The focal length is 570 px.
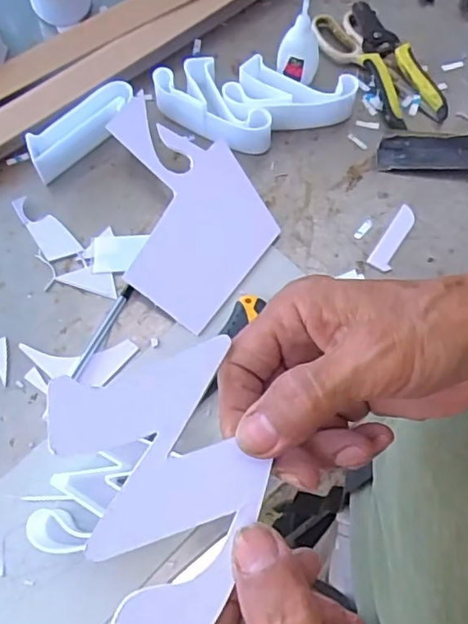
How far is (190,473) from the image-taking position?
22.7 cm

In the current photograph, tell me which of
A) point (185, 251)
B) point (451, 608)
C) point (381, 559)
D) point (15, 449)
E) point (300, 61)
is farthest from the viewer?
point (300, 61)

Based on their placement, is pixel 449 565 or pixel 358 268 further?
pixel 358 268

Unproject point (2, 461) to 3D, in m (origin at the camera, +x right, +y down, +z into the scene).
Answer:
(-0.196, 0.125, 0.483)

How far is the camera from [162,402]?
236mm

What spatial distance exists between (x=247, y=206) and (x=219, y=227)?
0.038m

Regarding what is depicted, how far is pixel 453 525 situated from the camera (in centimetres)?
27.9

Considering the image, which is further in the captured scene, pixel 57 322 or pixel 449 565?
pixel 57 322

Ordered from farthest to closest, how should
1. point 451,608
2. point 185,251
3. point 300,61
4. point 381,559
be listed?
point 300,61 > point 185,251 > point 381,559 > point 451,608

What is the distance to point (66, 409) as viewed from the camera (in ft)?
0.752

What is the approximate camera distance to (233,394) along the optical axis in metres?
0.245

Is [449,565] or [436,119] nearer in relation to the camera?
[449,565]

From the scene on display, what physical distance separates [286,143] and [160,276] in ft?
0.687

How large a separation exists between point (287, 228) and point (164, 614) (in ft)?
1.345

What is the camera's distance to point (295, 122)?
0.595m

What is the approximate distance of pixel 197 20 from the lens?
652mm

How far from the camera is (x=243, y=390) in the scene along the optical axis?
0.247 m

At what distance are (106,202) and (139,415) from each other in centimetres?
38.6

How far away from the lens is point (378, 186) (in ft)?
1.908

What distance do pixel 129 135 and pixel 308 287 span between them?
377mm

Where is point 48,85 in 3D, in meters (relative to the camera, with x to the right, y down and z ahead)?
(-0.204, -0.249, 0.603)

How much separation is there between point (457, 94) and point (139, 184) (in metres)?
0.374

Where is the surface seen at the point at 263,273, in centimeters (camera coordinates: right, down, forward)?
(2.8, -3.8, 54.3)
